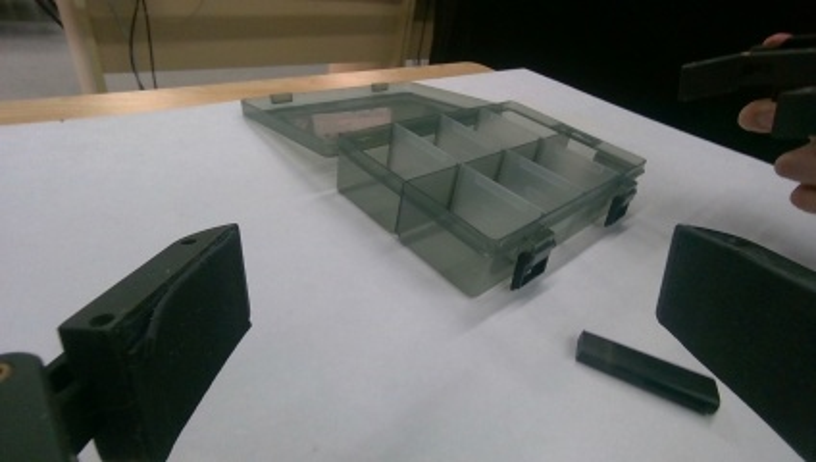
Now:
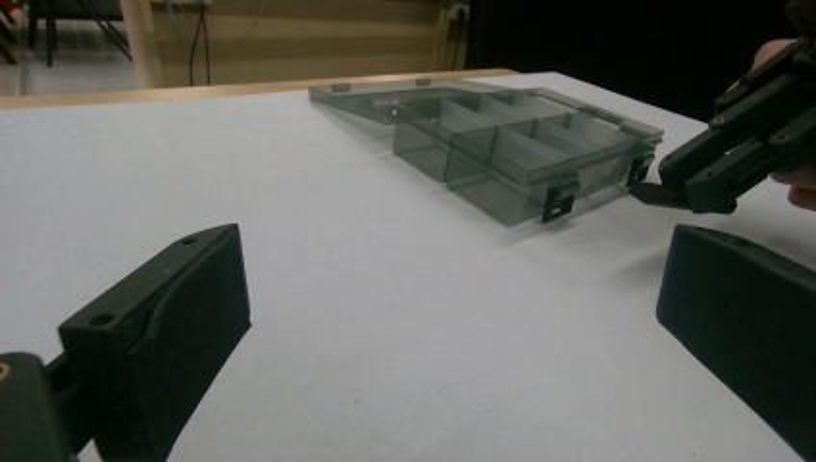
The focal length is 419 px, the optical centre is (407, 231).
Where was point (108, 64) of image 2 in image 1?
[43, 38]
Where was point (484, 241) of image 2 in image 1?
[441, 323]
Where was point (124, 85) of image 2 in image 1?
[60, 63]
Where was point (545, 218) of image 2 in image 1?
[514, 285]
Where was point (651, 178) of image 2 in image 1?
[632, 213]
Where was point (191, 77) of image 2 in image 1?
[133, 60]
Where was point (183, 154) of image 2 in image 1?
[65, 208]
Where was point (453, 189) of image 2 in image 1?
[405, 243]
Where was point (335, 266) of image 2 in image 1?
[247, 385]
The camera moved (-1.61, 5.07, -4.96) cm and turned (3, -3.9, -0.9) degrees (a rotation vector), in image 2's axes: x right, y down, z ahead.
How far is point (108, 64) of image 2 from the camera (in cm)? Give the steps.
In image 1: (43, 38)
Lens distortion: small
Corrected for the turn = (43, 38) rotated by (-3, 3.9, 0.9) degrees = (100, 68)
Disparity in x = 100 - 108 = -8 px, too small to triangulate
Estimated depth ≈ 253.3 cm
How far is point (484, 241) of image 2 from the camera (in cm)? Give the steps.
In image 1: (441, 323)
Lens distortion: small
Corrected for the turn = (441, 323) rotated by (-3, 3.9, 0.9) degrees = (469, 348)
Disparity in y = 348 - 241 = 107 px
Pixels from centre = 348 - 231 = 117 px
Depth = (focal length × move down - pixels from centre × move ahead) / disparity = (419 × 5.07 - 117 × (-4.96)) / 107 = (2124.33 - (-580.32)) / 107 = 2704.65 / 107 = 25.3 cm
